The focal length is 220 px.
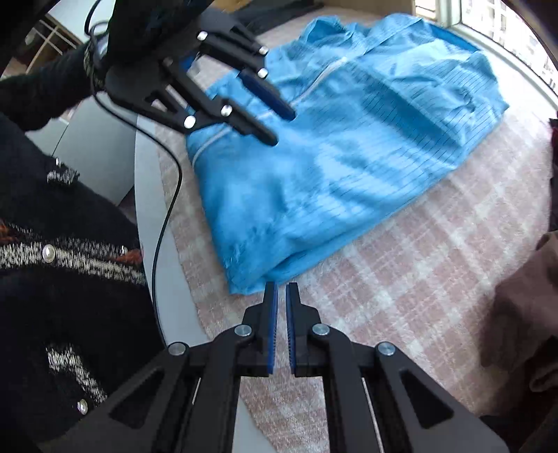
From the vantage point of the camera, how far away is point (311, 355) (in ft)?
0.221

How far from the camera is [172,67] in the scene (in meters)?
0.104

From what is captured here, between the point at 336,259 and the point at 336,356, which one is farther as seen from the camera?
the point at 336,259

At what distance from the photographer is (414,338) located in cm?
12.2

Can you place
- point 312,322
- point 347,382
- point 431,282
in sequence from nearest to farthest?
point 347,382, point 312,322, point 431,282

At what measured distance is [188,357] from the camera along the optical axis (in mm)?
62

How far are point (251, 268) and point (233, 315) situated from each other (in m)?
0.053

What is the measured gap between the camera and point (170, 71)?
105 mm

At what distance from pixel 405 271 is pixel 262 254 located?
0.357ft

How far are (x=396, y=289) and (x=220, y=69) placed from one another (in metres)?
0.512

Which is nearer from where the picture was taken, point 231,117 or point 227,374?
point 227,374

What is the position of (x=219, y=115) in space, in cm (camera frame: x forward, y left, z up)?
(13.5, 4.3, 8.5)

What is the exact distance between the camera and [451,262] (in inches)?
5.03

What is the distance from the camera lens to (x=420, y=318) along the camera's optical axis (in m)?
0.126

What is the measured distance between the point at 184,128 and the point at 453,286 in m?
0.230

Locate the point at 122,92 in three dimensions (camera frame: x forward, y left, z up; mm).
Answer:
(92, 107, 95)

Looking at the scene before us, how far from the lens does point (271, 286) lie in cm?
11.6

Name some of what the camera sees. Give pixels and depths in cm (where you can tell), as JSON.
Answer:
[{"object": "black cable", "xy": [170, 210]}, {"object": "table", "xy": [153, 244]}, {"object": "pink checked cloth", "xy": [400, 272], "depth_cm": 14.2}, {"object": "dark knitted cardigan", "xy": [62, 264]}]
